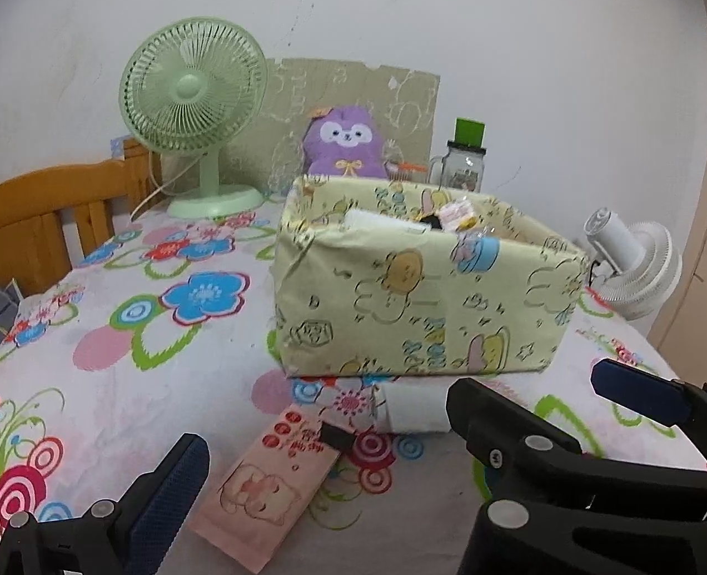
Depth reading at pixel [347, 486]?
The depth is 14.4 cm.
how far away is pixel [583, 439] from the camera in this shot
Pixel [583, 439] sits about 17.3 cm away.
How far away from the viewer does pixel [462, 471] sit?
15.4 cm.
Work out whether pixel [400, 335] or pixel [507, 212] is the more distant one.
It would be pixel [507, 212].
